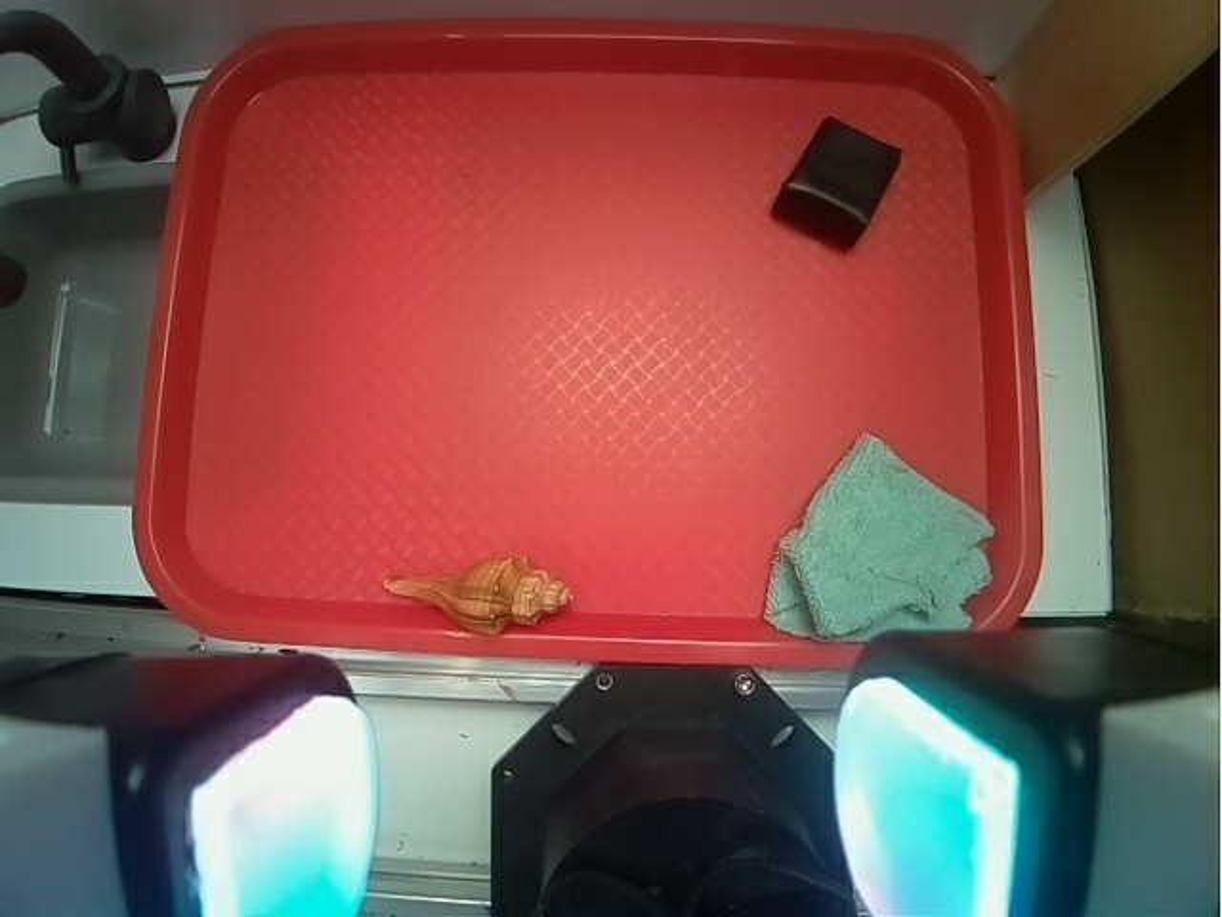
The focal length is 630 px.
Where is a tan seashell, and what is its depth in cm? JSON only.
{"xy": [487, 595], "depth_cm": 27.0}
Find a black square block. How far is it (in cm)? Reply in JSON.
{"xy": [839, 182], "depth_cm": 29.3}
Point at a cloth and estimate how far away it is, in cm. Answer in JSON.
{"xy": [879, 545], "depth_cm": 27.7}
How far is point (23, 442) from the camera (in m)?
0.321
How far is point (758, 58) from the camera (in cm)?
30.9
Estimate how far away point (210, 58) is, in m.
0.331
